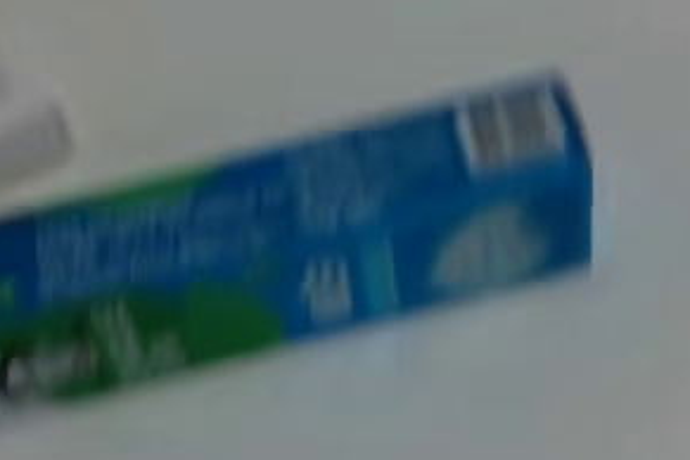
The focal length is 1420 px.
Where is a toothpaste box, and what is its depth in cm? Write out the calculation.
Position in the image: (143, 280)
Opposite edges: (217, 163), (265, 349)
Size in the image = √((265 − 217)² + (349 − 163)²) = 192 px
True size ≈ 6.6 cm
Distance from the camera = focal length × true size ÷ size in the image = 1420 × 6.6 ÷ 192 = 48.8 cm
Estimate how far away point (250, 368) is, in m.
0.488
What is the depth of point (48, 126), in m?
0.558
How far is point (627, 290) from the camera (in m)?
0.500
